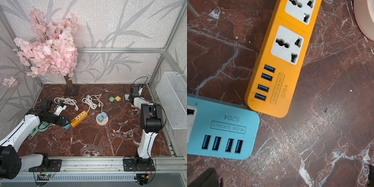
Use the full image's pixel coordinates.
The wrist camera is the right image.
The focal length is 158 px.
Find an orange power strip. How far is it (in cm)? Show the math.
Location: (283, 48)
Edge pixels: (264, 39), (306, 52)
Apparent span = sqrt((306 - 264)^2 + (52 - 39)^2) = 44 px
Actual span ≈ 5.2 cm
Distance = focal length * actual span / apparent span = 158 * 5.2 / 44 = 18.7 cm
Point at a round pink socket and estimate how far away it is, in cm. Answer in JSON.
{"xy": [365, 1], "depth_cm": 23.9}
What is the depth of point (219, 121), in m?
0.158
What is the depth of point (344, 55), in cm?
25.5
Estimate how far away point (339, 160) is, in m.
0.252
